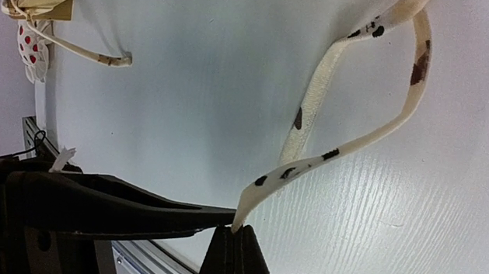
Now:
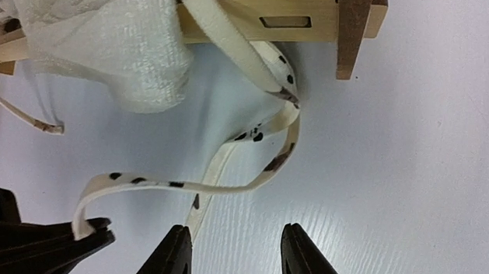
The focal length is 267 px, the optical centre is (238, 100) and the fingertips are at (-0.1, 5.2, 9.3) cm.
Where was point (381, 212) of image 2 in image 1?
out of view
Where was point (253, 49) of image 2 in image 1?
out of view
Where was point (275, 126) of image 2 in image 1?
[400, 16]
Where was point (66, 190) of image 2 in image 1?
[140, 129]
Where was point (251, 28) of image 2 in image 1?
out of view
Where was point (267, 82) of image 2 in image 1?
out of view
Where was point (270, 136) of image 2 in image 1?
[393, 29]
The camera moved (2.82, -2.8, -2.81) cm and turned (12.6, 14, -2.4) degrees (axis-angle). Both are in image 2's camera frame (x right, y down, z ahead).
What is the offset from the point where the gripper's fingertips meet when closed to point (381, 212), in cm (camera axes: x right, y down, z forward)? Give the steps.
Same point in image 1: out of view, so can't triangulate
Depth ≈ 15.2 cm
Right of the camera ≈ 9.6 cm
Down from the camera ≈ 7.5 cm
Offset = (right, down, depth) - fingertips = (9.6, 7.5, 15.2) - (-0.1, 5.2, 9.3) = (9.7, 2.3, 5.9) cm
Would the fingertips close on that exact spot? no
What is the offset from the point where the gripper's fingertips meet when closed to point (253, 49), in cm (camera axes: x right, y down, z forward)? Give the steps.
Same point in image 1: out of view, so can't triangulate
Depth ≈ 10.1 cm
Right of the camera = (x - centre x) · depth / focal length = (253 - 238) · 10.1 / 267 = 0.6 cm
Down from the camera = (y - centre y) · depth / focal length = (49 - 100) · 10.1 / 267 = -1.9 cm
Offset = (right, down, depth) - fingertips = (0.6, -1.9, 10.1) - (-0.1, 5.2, 9.3) = (0.7, -7.1, 0.8) cm
Would the fingertips close on that exact spot? no
